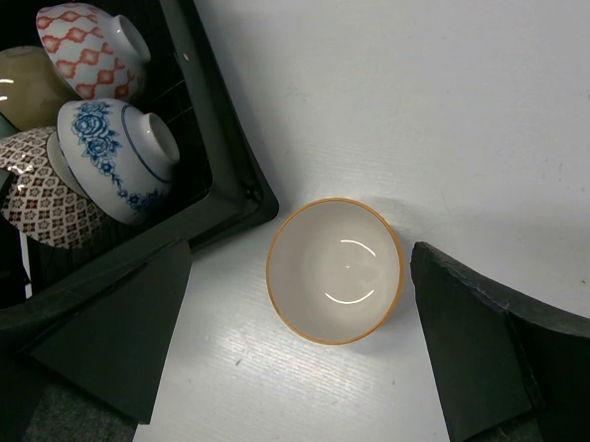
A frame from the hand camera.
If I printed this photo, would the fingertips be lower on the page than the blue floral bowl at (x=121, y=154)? Yes.
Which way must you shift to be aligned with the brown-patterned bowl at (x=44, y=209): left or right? Looks like left.
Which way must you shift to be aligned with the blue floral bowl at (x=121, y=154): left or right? Looks like left.
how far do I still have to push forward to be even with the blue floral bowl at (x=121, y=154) About 13.9 centimetres along the axis.
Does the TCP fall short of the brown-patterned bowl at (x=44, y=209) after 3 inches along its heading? yes
